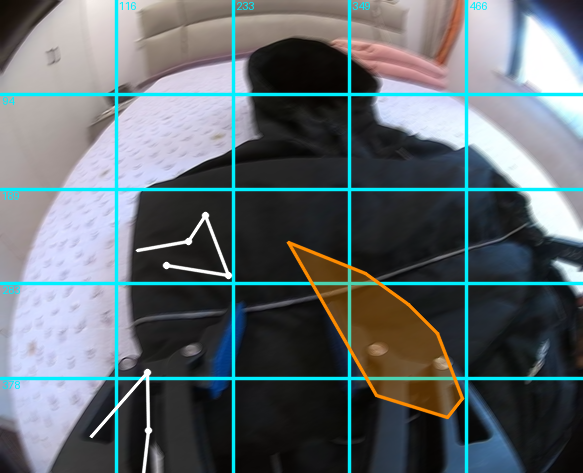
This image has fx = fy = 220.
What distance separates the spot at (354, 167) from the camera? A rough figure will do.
around 0.16 meters
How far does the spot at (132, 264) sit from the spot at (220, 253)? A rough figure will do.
around 0.07 meters
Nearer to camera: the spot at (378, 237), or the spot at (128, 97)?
the spot at (378, 237)
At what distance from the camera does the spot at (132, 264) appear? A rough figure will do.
around 0.13 meters
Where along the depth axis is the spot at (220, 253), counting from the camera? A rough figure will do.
around 0.13 meters
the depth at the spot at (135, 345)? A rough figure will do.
around 0.15 meters
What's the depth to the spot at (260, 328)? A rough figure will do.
around 0.12 meters
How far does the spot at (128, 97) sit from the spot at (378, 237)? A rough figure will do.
around 1.79 meters
